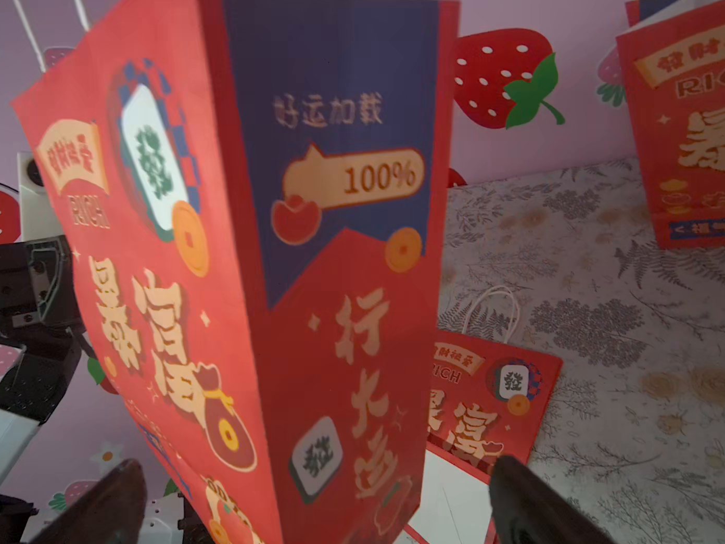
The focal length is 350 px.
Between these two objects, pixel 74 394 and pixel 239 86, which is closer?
pixel 239 86

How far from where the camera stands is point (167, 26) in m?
0.069

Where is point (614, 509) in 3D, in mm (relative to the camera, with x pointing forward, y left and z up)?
(375, -242, -217)

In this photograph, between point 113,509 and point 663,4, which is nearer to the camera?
point 113,509

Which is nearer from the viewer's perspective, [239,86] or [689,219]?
[239,86]

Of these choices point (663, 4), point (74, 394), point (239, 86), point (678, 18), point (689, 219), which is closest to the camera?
point (239, 86)

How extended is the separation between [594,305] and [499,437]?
206 millimetres

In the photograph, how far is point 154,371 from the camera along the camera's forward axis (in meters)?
0.154

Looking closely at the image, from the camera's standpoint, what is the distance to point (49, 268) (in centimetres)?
25.7

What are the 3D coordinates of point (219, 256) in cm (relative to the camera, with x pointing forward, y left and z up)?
(8.6, 3.7, 0.4)

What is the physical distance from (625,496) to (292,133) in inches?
18.29

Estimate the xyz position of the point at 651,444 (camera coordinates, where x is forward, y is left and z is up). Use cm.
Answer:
(39.1, -28.5, -16.3)

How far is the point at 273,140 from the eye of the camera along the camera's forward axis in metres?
0.080

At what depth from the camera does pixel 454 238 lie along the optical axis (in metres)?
0.746

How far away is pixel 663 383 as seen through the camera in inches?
16.44

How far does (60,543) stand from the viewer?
6.1cm

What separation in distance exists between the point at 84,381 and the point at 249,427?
0.764 meters

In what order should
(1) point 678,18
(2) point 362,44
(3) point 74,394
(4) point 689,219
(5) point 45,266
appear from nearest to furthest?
(2) point 362,44 < (5) point 45,266 < (1) point 678,18 < (4) point 689,219 < (3) point 74,394

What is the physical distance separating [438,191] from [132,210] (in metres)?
0.110

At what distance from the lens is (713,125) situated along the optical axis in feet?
1.278

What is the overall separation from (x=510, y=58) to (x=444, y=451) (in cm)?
55.9

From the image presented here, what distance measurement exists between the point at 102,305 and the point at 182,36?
17.2 cm

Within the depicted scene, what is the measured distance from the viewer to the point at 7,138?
55.0 cm
